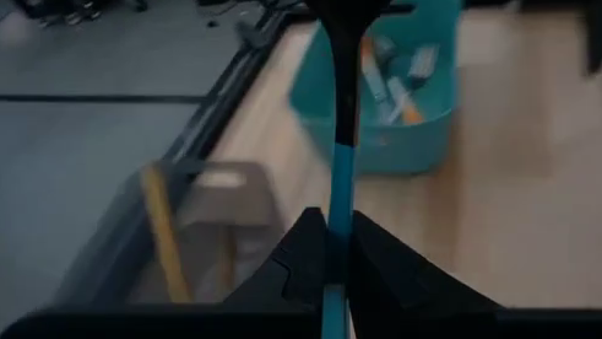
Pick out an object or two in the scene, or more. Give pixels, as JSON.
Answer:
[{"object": "blue-handled fork", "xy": [337, 172]}]

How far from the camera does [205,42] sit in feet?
8.53

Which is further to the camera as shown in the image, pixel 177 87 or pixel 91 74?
pixel 91 74

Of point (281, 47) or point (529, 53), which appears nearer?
point (529, 53)

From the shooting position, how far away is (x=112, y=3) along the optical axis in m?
3.59

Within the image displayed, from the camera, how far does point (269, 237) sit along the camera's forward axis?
1.152 feet

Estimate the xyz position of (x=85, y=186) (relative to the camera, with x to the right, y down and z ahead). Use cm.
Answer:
(-103.0, 7.9, 189.5)

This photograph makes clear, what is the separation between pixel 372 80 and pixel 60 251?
1.67 metres

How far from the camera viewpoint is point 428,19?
0.42m

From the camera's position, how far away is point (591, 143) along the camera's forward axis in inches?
12.87

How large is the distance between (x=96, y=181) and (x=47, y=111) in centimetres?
102.4

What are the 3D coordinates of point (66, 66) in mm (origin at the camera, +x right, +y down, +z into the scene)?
(-1750, -766, 2948)

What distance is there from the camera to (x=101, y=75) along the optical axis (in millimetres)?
2698

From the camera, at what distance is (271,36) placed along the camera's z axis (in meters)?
0.57

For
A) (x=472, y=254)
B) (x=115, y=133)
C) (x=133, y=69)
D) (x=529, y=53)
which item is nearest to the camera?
(x=472, y=254)

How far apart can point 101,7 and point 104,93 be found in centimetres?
156.9

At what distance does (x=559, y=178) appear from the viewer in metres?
0.32

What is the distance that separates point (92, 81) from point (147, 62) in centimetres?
40.1
